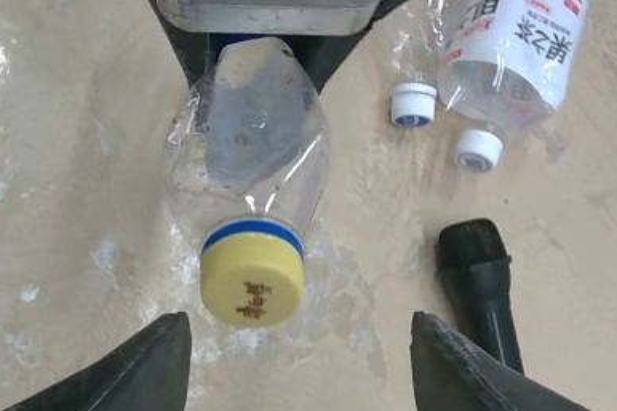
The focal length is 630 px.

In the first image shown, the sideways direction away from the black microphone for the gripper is left.
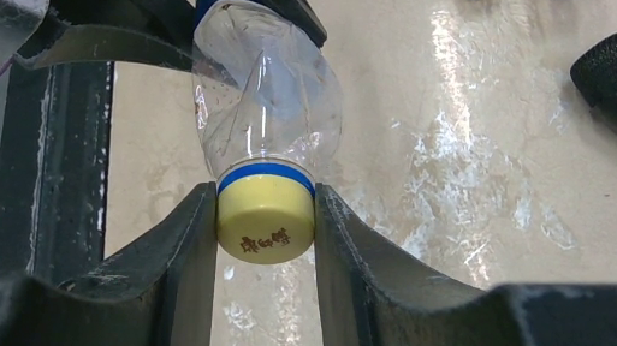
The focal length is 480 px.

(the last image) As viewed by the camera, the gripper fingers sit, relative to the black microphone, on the left.
